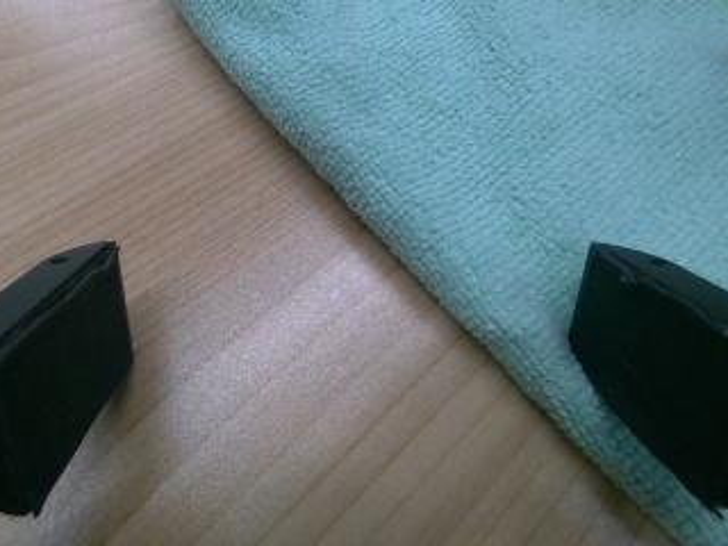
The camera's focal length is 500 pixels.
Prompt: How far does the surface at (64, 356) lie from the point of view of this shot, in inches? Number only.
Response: 2.6

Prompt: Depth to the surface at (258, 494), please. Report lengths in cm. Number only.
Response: 8.7

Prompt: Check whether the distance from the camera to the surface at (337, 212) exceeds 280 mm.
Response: no

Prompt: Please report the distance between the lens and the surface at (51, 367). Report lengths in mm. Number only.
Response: 63

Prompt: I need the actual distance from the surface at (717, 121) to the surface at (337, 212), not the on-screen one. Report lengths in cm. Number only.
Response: 9.2

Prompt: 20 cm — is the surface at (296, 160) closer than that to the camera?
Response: yes

